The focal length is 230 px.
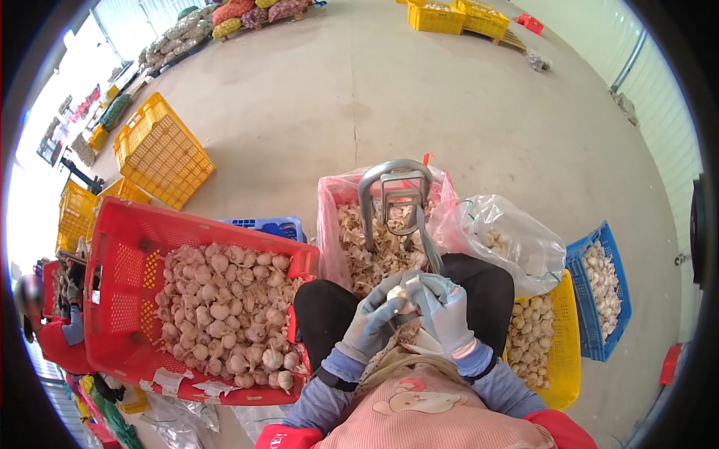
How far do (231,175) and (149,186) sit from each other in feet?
1.505

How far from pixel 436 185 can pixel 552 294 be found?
0.641 metres

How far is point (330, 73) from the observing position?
1281 mm

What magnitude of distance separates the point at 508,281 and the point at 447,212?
31.0 cm

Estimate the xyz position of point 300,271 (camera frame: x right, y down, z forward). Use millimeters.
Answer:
(-142, 100, 566)

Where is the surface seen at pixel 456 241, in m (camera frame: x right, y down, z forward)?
(0.292, 0.030, 0.634)

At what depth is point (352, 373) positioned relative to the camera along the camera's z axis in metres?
0.316

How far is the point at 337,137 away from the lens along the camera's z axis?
1.109 metres

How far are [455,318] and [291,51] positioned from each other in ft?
6.185

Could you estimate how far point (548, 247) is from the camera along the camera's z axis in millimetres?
479

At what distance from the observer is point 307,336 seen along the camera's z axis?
42.9cm

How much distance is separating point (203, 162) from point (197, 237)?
64.6 cm

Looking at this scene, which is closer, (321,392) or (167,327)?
(321,392)

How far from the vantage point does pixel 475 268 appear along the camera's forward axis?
0.468m

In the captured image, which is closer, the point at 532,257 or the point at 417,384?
the point at 417,384

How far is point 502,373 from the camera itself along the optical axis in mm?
257

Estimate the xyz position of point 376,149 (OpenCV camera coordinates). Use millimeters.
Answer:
(94, -402, 1075)

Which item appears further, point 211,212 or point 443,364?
point 211,212

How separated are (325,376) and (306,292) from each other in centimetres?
18.4

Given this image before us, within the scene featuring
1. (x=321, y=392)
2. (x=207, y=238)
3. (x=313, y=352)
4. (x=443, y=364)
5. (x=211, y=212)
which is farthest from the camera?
(x=211, y=212)

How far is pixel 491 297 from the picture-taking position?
0.405 metres

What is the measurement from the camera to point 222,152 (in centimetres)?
110.5

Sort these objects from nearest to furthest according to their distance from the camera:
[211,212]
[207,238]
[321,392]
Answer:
[321,392] < [207,238] < [211,212]
